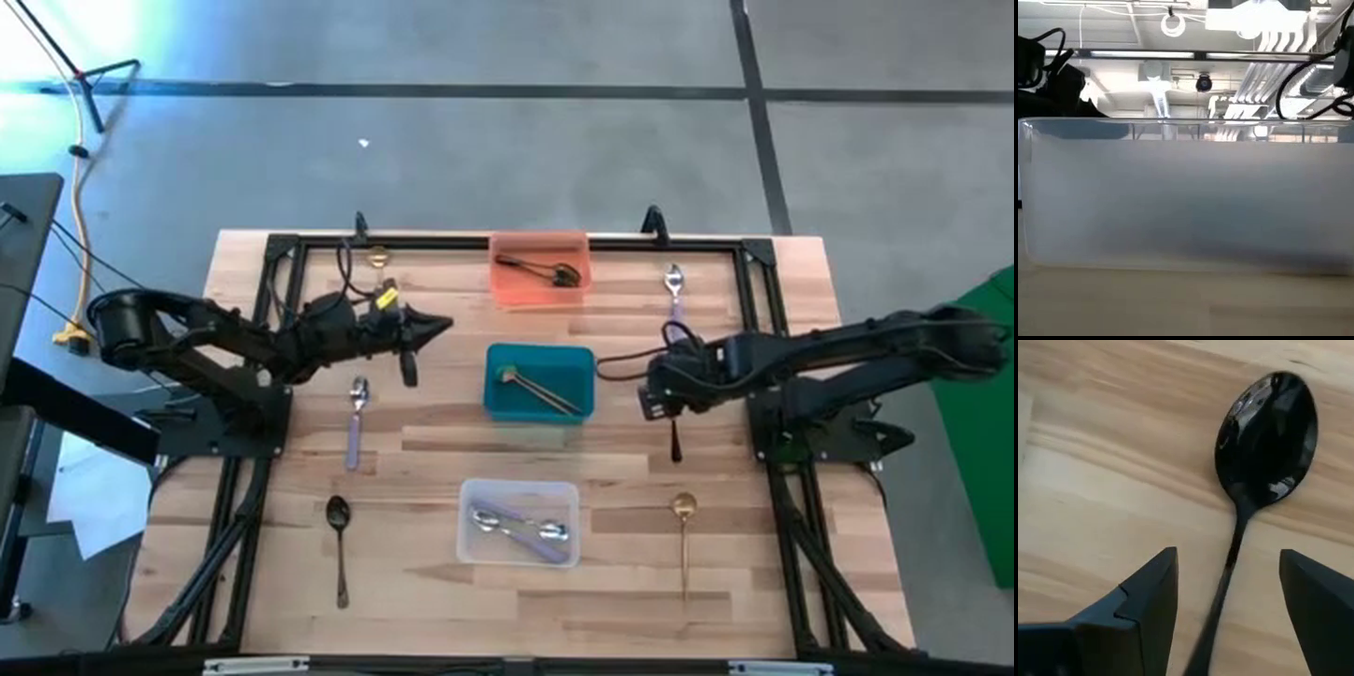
Q: How much reach is still needed along the approach axis to get level with the black spoon seen at [1266, 433] (cm)?
A: 3.0
Q: What's the left-right and up-down distance between where the gripper is pointing and the black spoon seen at [1266, 433] (cm)? Use signs: + is left and up.
A: -1.3, +4.1
